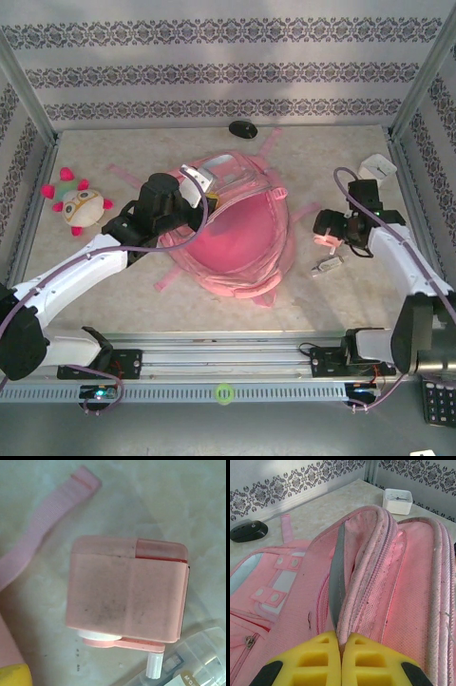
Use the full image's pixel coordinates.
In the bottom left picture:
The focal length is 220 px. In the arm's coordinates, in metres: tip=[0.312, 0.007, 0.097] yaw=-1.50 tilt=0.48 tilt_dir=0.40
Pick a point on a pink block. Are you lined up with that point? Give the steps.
Pink block: pixel (127, 594)
Spot straight below the gripper: (150, 642)
Gap right in the picture ≈ -0.012 m
Gap up in the picture ≈ 0.035 m
Picture right, in the arm's axes = (cos(yaw), sin(yaw)) = (cos(-1.50), sin(-1.50)) = (0.071, -0.997)
Picture up, in the arm's axes = (-sin(yaw), cos(yaw)) = (0.997, 0.071)
Move = gap right * picture right + gap up * picture up = -0.012 * (0.071, -0.997) + 0.035 * (0.997, 0.071) = (0.034, 0.014) m
Goal = tip + move = (0.312, 0.007) + (0.034, 0.014) = (0.346, 0.021) m
Distance to move = sqrt(0.034^2 + 0.014^2) = 0.037 m
Lined up (within 0.02 m)? 0.037 >= 0.02, so no
